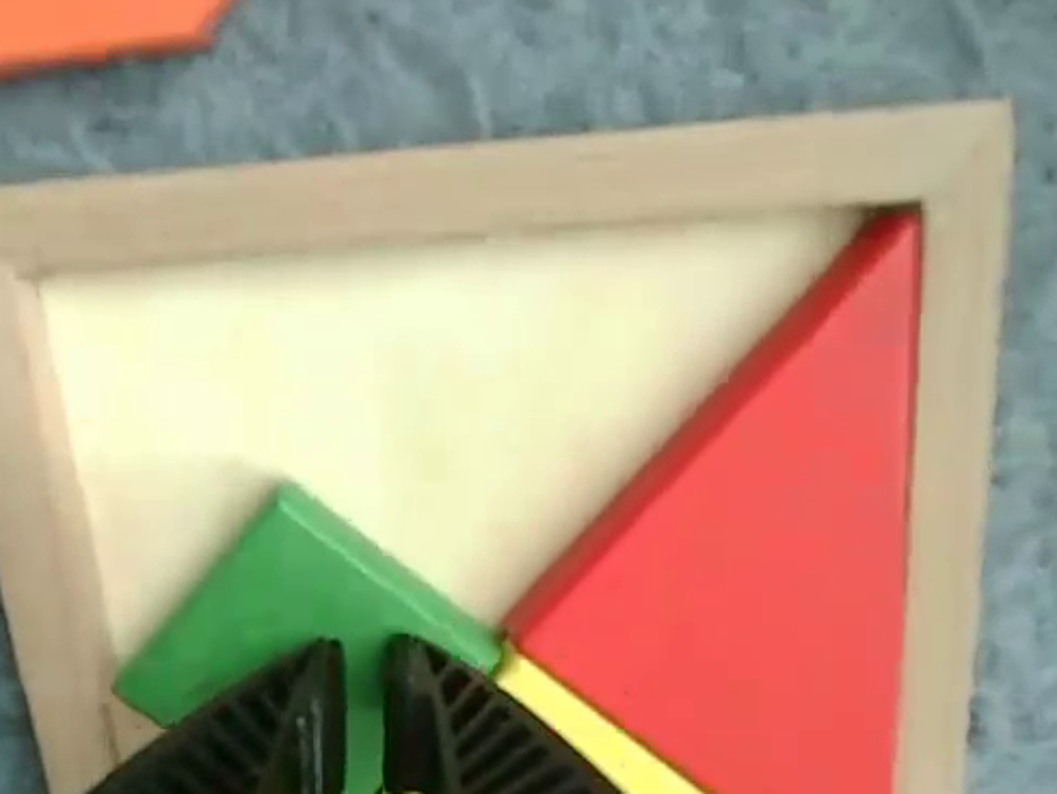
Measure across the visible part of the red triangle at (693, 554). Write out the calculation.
Actual size ≈ 4.0 cm
Endpoints: (570, 549), (905, 565)
Size in the image = sqrt((905 - 570)^2 + (565 - 549)^2) = 335 px
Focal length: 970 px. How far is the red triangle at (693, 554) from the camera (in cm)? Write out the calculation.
Distance from the camera = focal length * actual size / size in the image = 970 * 4.0 / 335 = 11.6 cm
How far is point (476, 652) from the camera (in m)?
0.122
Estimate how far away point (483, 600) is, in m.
0.127
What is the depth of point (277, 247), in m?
0.108
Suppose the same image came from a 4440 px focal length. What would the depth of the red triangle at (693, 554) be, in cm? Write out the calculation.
Distance from the camera = focal length * actual size / size in the image = 4440 * 4.0 / 335 = 53.0 cm
